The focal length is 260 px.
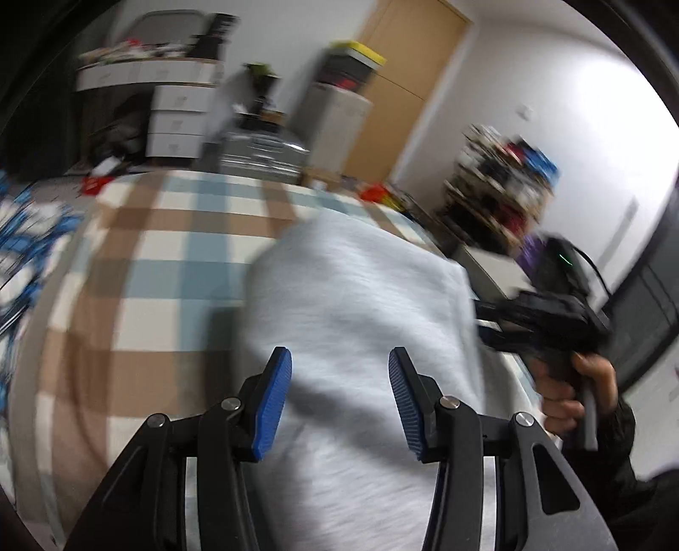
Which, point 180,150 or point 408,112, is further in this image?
point 408,112

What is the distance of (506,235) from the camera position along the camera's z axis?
107.9 cm

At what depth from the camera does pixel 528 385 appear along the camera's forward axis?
0.320 m

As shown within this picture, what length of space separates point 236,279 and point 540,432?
0.827ft

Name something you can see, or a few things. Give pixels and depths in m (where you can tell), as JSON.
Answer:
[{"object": "wooden door", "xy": [408, 72], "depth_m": 1.560}, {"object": "cluttered shelf", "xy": [501, 187]}]

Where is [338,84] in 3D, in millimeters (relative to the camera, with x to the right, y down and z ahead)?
(-22, -1423, 1427)

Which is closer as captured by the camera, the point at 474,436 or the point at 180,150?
the point at 474,436

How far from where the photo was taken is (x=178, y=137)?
1100 millimetres

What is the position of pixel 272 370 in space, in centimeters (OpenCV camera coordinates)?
(-2.6, 3.1, 9.4)

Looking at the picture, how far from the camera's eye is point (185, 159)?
123.6cm

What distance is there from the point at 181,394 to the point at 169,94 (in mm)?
1596

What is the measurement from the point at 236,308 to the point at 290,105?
74.63 inches

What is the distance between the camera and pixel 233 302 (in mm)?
220

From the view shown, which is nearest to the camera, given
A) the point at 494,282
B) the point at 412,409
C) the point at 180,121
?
the point at 412,409

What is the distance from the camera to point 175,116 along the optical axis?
1005 millimetres

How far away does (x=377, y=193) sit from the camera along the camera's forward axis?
1.759 metres

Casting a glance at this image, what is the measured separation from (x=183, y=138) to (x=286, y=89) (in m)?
0.816

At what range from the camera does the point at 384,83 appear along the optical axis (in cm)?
159.1
